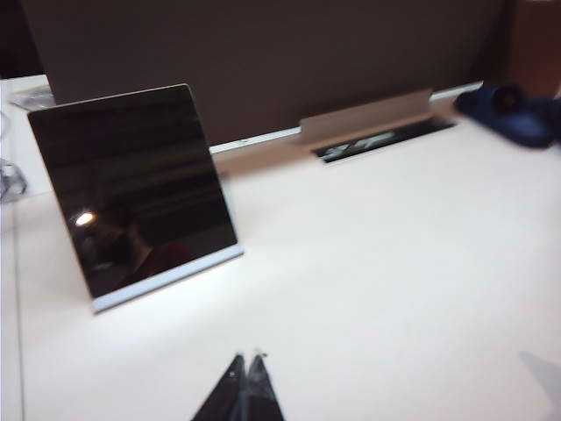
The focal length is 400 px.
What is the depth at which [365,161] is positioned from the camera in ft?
2.580

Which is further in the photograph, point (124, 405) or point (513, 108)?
point (513, 108)

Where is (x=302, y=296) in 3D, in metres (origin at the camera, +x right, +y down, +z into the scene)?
(0.018, 0.104, 0.491)

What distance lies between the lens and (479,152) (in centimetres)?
83.8

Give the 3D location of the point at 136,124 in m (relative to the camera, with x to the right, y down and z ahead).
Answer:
(-0.191, -0.109, 0.504)

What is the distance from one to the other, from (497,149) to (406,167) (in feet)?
0.768

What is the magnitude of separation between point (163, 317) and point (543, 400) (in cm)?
40.3

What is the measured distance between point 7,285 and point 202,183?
265 mm

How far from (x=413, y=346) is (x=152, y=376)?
275mm

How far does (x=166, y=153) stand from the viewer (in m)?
0.522

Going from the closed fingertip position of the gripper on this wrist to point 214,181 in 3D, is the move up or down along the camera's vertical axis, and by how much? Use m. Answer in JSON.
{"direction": "up", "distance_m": 0.080}

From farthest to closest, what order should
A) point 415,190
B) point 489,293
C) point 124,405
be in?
point 415,190, point 489,293, point 124,405

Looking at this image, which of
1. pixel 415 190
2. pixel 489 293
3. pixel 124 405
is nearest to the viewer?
pixel 124 405

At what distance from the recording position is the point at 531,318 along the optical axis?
0.475 meters

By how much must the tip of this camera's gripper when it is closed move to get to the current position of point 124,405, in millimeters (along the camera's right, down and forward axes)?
(-142, 141, 275)

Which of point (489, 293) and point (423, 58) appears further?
point (423, 58)

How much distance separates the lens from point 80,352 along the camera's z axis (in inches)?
16.30

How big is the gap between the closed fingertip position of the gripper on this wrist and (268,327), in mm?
367

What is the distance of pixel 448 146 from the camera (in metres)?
0.857

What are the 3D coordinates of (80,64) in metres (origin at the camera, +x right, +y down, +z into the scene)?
(-0.298, -0.211, 0.574)

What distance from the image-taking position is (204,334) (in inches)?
17.27

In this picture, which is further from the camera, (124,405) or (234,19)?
(234,19)

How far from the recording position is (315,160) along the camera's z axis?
782 mm

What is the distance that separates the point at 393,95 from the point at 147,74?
22.91 inches

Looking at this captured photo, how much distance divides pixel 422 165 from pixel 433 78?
34.6 cm

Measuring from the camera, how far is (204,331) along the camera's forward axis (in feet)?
1.451

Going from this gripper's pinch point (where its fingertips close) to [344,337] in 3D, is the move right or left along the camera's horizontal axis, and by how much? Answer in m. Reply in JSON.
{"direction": "right", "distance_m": 0.073}
